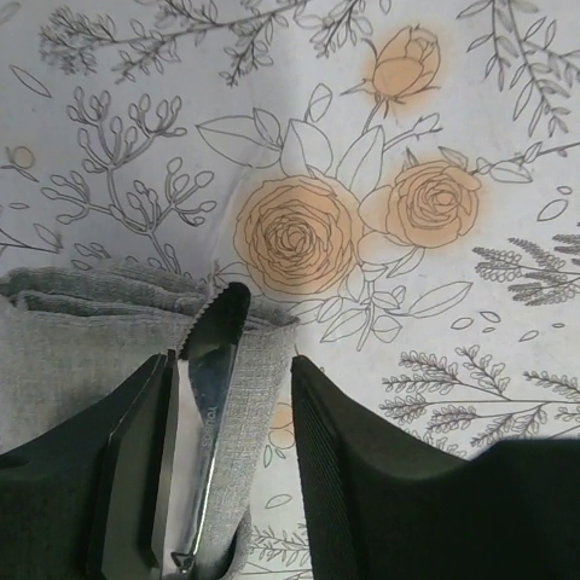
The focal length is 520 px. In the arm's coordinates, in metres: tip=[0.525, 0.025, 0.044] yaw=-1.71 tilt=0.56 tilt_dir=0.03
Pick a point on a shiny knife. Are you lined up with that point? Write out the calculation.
Shiny knife: pixel (219, 352)
Where the gripper would land: (231, 360)
Gap right in the image ≈ -0.004 m
Gap up in the image ≈ 0.004 m
Image right, in the arm's axes = (cos(yaw), sin(yaw)) = (cos(-1.71), sin(-1.71)) = (-0.139, -0.990)
Image up, in the arm's axes = (-sin(yaw), cos(yaw)) = (0.990, -0.139)
Move = gap right × image right + gap up × image up = -0.004 × (-0.139, -0.990) + 0.004 × (0.990, -0.139) = (0.005, 0.003) m
Goal = tip + move = (0.525, 0.025) + (0.005, 0.003) = (0.530, 0.028) m
Distance to move = √(0.005² + 0.003²) = 0.006 m
Lined up (within 0.02 m)? 0.006 < 0.02, so yes
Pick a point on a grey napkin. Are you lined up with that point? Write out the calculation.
Grey napkin: pixel (63, 363)
Where the gripper would land: (231, 360)
Gap right in the image ≈ -0.057 m
Gap up in the image ≈ -0.009 m
Image right, in the arm's axes = (cos(yaw), sin(yaw)) = (cos(-1.71), sin(-1.71)) = (-0.139, -0.990)
Image up, in the arm's axes = (-sin(yaw), cos(yaw)) = (0.990, -0.139)
Move = gap right × image right + gap up × image up = -0.057 × (-0.139, -0.990) + (-0.009) × (0.990, -0.139) = (-0.001, 0.058) m
Goal = tip + move = (0.525, 0.025) + (-0.001, 0.058) = (0.524, 0.083) m
Distance to move = √((-0.001)² + 0.058²) = 0.058 m
Lined up (within 0.02 m)? 0.058 ≥ 0.02, so no
